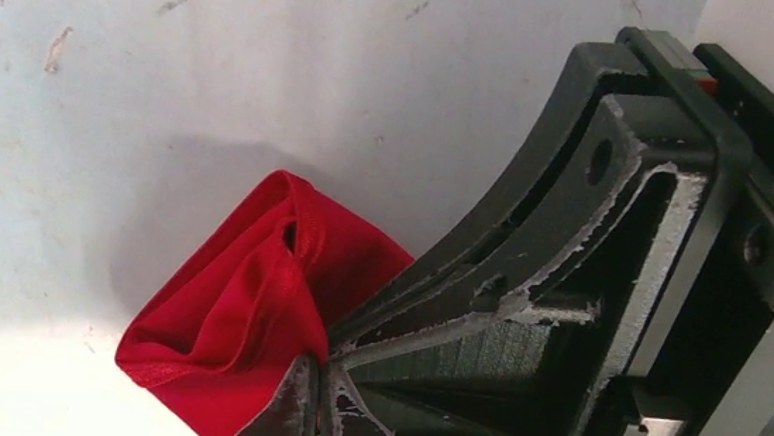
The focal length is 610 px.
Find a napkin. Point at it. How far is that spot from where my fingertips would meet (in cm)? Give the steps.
Where the fingertips would meet: at (322, 375), depth ≈ 14.9 cm
Napkin: at (237, 316), depth ≈ 14.9 cm
Ahead = object depth − fingertip depth = 14.9 − 14.9 = 0.0 cm
Right of the fingertips ≈ -2.1 cm
Down from the fingertips ≈ -1.4 cm
Straight-line distance = √(ahead² + right² + down²) = √(0.0² + (-2.1)² + (-1.4)²) = 2.5 cm
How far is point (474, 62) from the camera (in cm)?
16.5
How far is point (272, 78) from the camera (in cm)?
15.3
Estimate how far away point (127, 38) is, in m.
0.142
